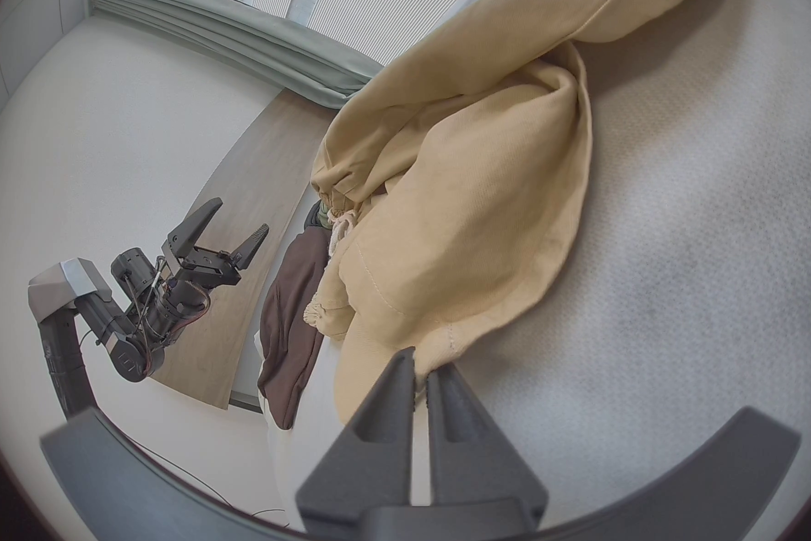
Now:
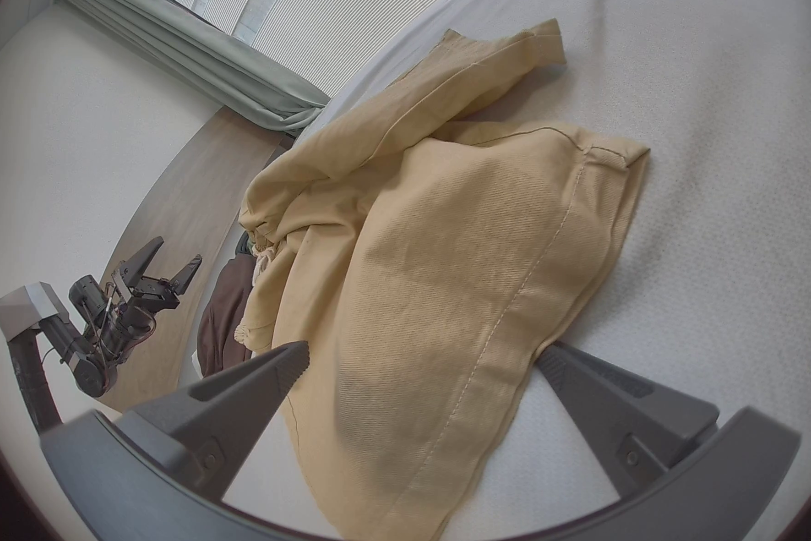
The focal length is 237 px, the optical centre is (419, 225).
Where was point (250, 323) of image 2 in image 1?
[327, 302]
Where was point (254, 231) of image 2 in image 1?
[331, 192]
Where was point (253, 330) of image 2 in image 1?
[330, 311]
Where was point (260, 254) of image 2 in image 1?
[338, 219]
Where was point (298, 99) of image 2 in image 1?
[359, 75]
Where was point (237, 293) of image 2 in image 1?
[308, 268]
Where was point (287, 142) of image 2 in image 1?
hidden
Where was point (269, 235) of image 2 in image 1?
[352, 192]
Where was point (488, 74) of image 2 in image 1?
moved
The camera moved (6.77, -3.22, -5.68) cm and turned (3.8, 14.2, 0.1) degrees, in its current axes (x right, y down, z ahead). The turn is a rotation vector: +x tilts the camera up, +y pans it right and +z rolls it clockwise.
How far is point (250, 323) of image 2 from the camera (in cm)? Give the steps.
In image 1: (327, 302)
Lens distortion: too large to triangulate
Estimated depth: about 22.8 cm
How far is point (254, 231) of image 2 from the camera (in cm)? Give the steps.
In image 1: (331, 192)
Lens distortion: too large to triangulate
Estimated depth: about 29.7 cm
